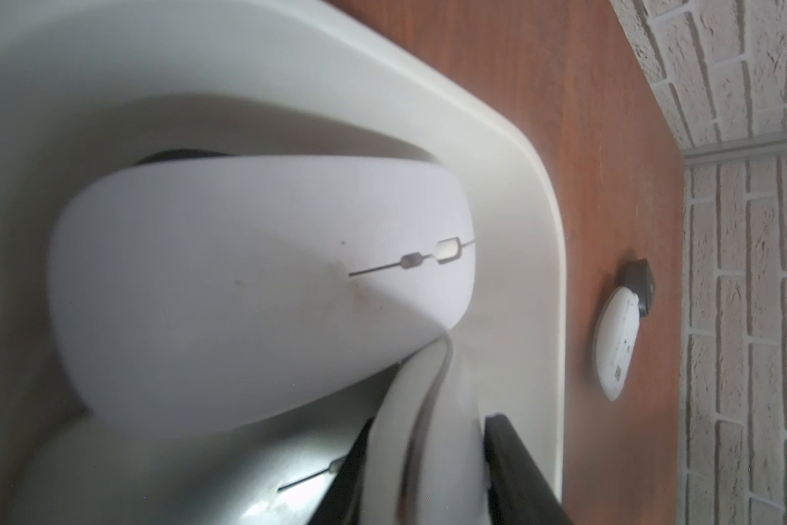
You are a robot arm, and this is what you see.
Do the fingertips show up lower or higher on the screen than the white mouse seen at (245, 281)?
lower

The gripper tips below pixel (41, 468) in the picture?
no

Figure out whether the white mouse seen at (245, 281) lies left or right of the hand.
left

